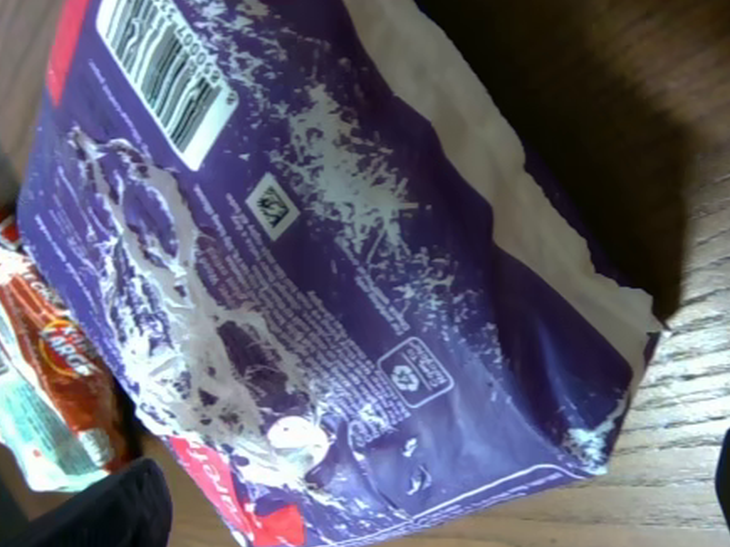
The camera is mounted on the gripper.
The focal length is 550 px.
Lining up the fingers on the package at pixel (370, 329) means moving them 0.01 meters to the left and 0.03 meters up.
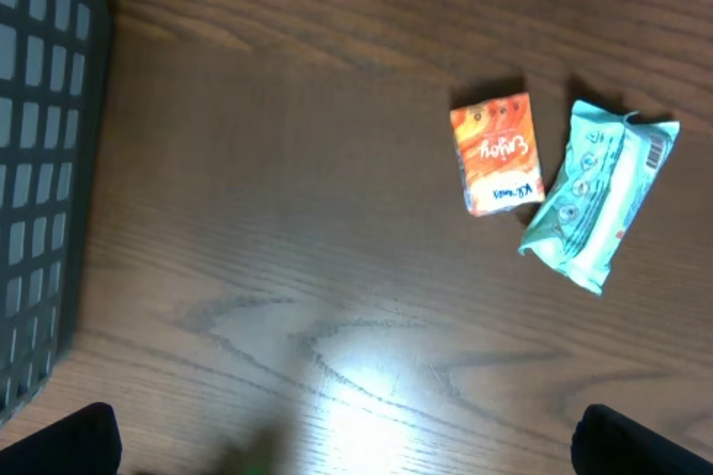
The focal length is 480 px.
Lining up the fingers on the package at pixel (618, 150) means moving them 0.19 meters to the right and 0.00 meters up.
